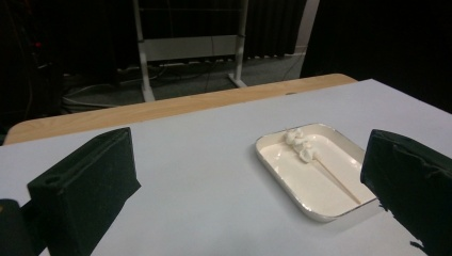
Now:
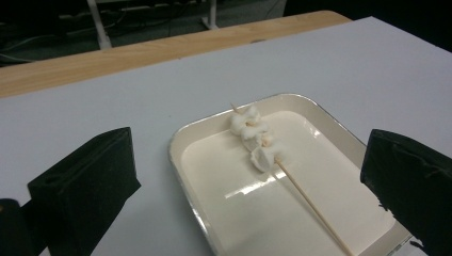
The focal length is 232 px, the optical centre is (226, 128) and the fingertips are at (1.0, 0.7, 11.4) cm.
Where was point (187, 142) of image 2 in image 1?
[261, 146]
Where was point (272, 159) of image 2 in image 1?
[312, 156]
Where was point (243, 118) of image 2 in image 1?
[294, 134]
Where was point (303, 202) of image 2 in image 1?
[331, 178]
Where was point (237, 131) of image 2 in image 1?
[290, 141]
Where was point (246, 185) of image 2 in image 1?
[298, 168]
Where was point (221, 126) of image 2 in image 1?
[279, 140]
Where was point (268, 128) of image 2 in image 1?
[308, 140]
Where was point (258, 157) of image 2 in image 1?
[304, 154]
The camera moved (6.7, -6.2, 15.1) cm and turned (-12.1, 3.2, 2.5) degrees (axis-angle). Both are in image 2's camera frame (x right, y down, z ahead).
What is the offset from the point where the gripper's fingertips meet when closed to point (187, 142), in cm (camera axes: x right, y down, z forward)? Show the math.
Match in image 1: (261, 146)
Lens distortion: small
Without the rotation = (261, 146) rotated by (12.1, -3.2, -2.5) degrees = (248, 96)
Parallax in x = 248 - 187 = 61 px
Pixels from centre = 248 - 226 = 22 px
Depth = (focal length × move right - pixels from centre × move ahead) / parallax = (232 × 6.7 - 22 × 15.1) / 61 = (1554.4 - 332.2) / 61 = 1222.2 / 61 = 20.0 cm
Right of the camera = (x - centre x) × depth / focal length = (187 - 226) × 20.0 / 232 = -3.4 cm
Down from the camera = (y - centre y) × depth / focal length = (142 - 128) × 20.0 / 232 = 1.2 cm
Offset = (right, down, depth) - fingertips = (-3.4, 1.2, 20.0) - (1.0, 0.7, 11.4) = (-4.4, 0.5, 8.6) cm
Would closing now pinch that exact spot? no
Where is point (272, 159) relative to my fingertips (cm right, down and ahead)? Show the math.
Match in image 1: (312, 156)
Lens distortion: small
Without the rotation = (312, 156) rotated by (12.1, -3.2, -2.5) degrees = (297, 103)
Parallax in y = 103 - 159 = -56 px
Pixels from centre = 103 - 128 = -25 px
Depth = (focal length × move down - pixels from centre × move ahead) / parallax = (232 × (-6.2) - (-25) × 15.1) / (-56) = (-1438.4 - (-377.5)) / (-56) = -1060.9 / (-56) = 18.9 cm
Right of the camera = (x - centre x) × depth / focal length = (272 - 226) × 18.9 / 232 = 3.7 cm
Down from the camera = (y - centre y) × depth / focal length = (159 - 128) × 18.9 / 232 = 2.5 cm
Offset = (right, down, depth) - fingertips = (3.7, 2.5, 18.9) - (1.0, 0.7, 11.4) = (2.7, 1.8, 7.5) cm
Would closing now pinch that exact spot? no
